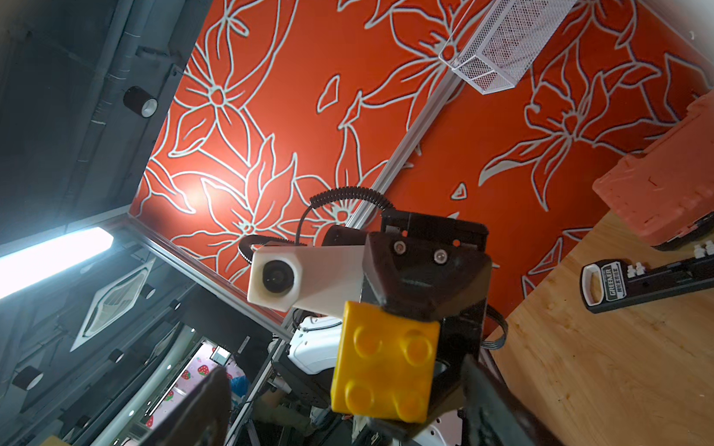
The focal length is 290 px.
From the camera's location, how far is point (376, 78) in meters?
0.620

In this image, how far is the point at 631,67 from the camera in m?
0.600

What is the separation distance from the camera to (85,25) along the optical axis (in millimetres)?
1646

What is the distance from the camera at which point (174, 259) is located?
2.411 feet

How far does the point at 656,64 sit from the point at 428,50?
18.04 inches

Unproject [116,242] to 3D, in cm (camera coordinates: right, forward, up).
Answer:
(-54.6, 63.9, -4.1)

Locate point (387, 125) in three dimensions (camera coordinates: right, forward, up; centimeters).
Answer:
(6.7, 64.5, 20.5)

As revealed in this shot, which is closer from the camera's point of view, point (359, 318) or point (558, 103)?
point (359, 318)

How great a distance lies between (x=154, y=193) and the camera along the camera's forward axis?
27.99 inches

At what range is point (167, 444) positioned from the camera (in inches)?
2.53

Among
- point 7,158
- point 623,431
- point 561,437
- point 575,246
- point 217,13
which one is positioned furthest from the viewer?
point 7,158

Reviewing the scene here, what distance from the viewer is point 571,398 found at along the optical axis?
49.6cm

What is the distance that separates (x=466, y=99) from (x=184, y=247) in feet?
2.512

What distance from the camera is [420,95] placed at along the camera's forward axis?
0.625 metres

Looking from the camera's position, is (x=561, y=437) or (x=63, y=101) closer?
(x=561, y=437)

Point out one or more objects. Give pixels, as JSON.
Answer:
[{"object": "strip lamp", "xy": [26, 266]}]

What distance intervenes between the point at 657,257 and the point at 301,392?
0.623 m

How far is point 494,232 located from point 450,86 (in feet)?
1.098
